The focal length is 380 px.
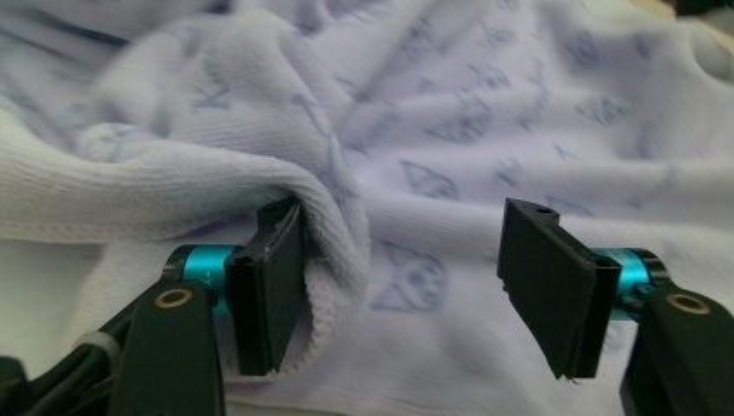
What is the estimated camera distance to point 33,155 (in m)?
0.087

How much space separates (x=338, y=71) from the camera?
164 millimetres

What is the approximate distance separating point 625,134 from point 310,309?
18.6 centimetres

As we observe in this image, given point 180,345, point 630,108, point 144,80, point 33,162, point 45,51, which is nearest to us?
point 180,345

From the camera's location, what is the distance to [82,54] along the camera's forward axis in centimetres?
15.4

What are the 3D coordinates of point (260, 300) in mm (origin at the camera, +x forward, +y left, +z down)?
(68, 19, 17)

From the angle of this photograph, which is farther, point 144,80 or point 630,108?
point 630,108

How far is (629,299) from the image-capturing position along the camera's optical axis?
0.072 metres

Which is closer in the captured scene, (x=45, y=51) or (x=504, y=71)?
(x=45, y=51)

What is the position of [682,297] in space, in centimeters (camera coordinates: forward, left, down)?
(6.5, -5.5, 1.6)

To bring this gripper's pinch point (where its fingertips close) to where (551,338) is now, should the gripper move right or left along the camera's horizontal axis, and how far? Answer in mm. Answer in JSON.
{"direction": "right", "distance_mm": 27}

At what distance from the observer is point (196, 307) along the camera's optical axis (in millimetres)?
63

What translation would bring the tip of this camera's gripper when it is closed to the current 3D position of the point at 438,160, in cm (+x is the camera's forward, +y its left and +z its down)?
(4.4, -2.0, -2.7)

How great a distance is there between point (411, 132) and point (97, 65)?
0.435 feet

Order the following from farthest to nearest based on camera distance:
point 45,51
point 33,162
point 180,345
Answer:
point 45,51, point 33,162, point 180,345

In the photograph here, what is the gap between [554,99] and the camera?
7.58 inches

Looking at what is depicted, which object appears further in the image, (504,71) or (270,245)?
(504,71)

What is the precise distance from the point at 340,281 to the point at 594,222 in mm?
124

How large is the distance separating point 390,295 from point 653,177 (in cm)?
14.1

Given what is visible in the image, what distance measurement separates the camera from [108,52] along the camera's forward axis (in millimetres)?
154

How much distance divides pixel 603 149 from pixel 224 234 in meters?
0.177

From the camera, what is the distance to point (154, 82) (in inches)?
4.99

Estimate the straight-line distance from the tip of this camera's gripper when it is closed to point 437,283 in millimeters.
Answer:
21

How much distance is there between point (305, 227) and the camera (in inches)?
3.65

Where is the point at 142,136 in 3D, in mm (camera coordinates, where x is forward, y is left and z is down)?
(100, 60, -19)

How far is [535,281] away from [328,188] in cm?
5.4

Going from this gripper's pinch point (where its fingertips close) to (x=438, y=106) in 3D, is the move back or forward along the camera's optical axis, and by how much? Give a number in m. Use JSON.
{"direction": "forward", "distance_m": 0.059}
